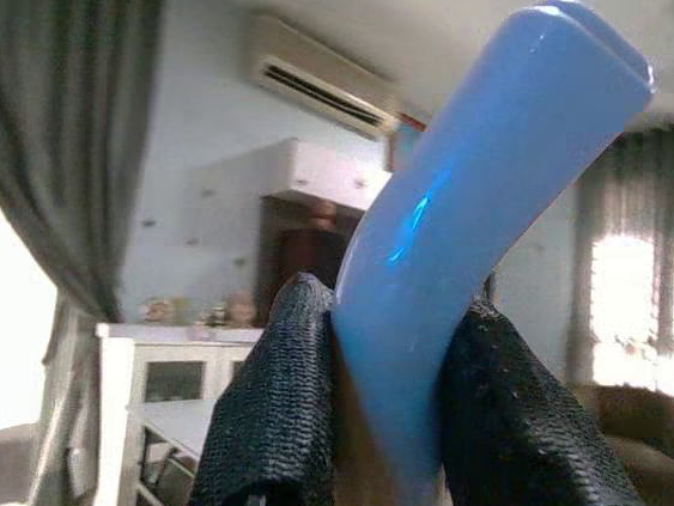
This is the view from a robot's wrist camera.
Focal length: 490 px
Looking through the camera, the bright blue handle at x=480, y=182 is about 7 cm away.
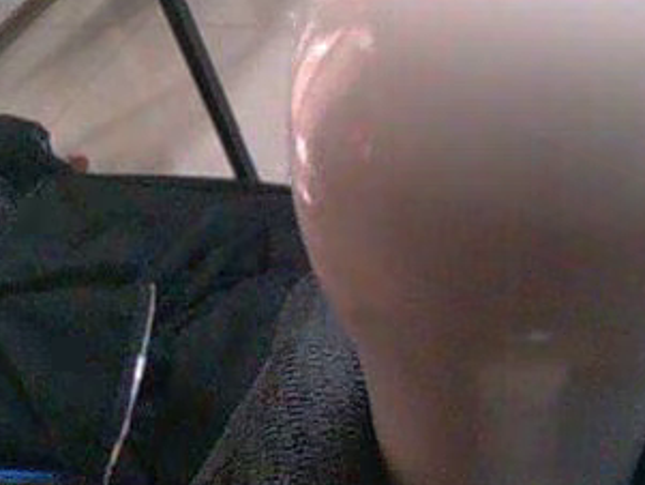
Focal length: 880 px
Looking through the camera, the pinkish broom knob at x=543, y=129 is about 6 cm away.
